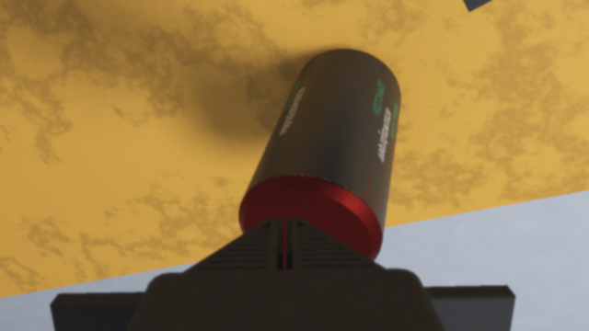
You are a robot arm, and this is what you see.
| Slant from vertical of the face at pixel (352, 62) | 0° |
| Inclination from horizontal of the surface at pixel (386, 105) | 90° |
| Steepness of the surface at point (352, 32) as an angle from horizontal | 0° |
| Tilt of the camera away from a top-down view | 42° |
